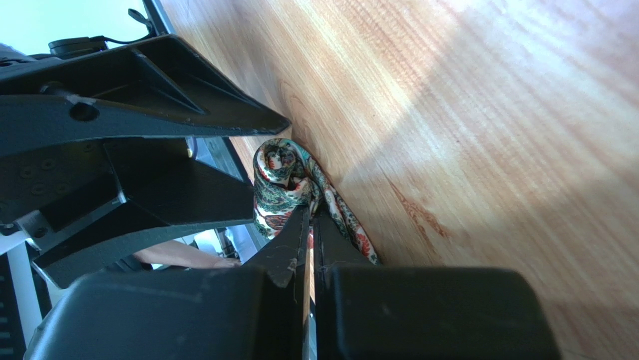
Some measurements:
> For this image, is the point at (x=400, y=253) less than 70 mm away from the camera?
no
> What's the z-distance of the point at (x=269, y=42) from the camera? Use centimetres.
About 14.0 cm.
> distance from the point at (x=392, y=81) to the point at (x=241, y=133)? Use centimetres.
Around 8.0 cm, point to point.
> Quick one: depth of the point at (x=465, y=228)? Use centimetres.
The depth is 7.8 cm.
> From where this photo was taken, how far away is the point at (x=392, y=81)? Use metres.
Estimated at 0.081 m.
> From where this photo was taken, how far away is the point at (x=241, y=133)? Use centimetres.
It's about 14.2 cm away.
